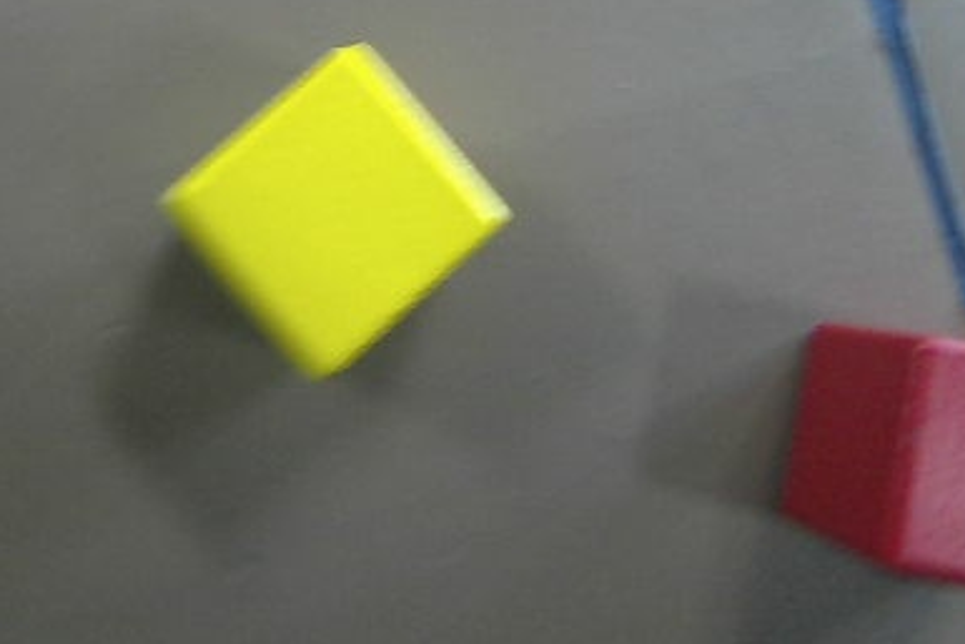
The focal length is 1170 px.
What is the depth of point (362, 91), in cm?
24.4
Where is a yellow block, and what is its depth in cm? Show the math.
Pixel: (337, 209)
Edge pixels: (238, 294), (438, 123)
Size in pixels = sqrt((438 - 238)^2 + (294 - 123)^2) = 263 px
Actual size ≈ 5.5 cm
Depth = focal length * actual size / size in pixels = 1170 * 5.5 / 263 = 24.5 cm
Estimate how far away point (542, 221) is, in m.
0.294
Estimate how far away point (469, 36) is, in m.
0.298
